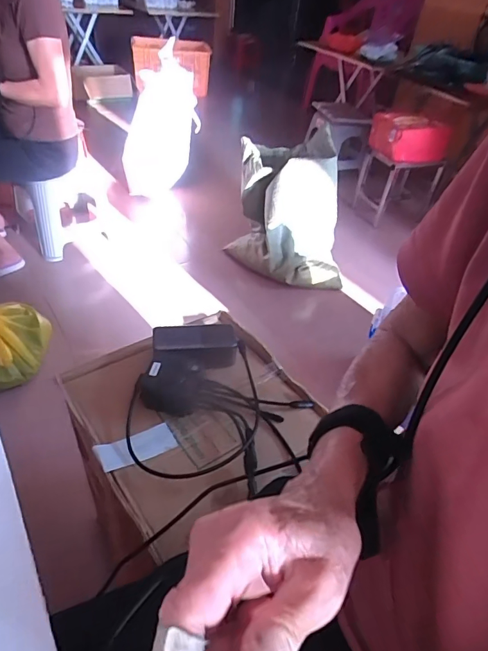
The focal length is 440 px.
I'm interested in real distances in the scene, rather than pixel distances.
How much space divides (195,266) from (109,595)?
4.727 feet

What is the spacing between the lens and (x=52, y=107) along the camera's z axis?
1398mm

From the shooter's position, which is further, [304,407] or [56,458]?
[56,458]

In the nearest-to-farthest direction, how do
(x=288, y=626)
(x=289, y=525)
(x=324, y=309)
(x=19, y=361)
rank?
(x=288, y=626) → (x=289, y=525) → (x=19, y=361) → (x=324, y=309)

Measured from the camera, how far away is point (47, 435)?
1.051 m

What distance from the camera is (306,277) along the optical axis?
1647mm

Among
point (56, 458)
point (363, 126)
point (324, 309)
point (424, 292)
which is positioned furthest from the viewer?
point (363, 126)

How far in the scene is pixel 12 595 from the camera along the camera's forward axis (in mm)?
208

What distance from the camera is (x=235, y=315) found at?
1672 millimetres

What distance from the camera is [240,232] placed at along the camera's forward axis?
2240 mm

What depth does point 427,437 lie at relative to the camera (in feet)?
0.882

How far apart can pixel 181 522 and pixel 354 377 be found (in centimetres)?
27.2

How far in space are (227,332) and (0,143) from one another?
1218mm

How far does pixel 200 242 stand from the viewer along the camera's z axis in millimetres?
2149

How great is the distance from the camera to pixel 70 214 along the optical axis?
2.083 meters

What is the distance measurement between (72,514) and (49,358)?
1.857 feet

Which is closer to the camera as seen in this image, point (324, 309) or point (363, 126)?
point (324, 309)

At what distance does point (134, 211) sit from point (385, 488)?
197.0 cm

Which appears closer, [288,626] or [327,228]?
[288,626]

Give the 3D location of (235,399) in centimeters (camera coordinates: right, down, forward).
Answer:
(-1.3, 10.8, 63.8)

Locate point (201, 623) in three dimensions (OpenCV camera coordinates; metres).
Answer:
(-0.017, 0.118, 0.174)

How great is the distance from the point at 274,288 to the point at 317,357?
0.332 metres

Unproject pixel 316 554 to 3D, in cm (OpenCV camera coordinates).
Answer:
(3.3, 10.6, 20.3)
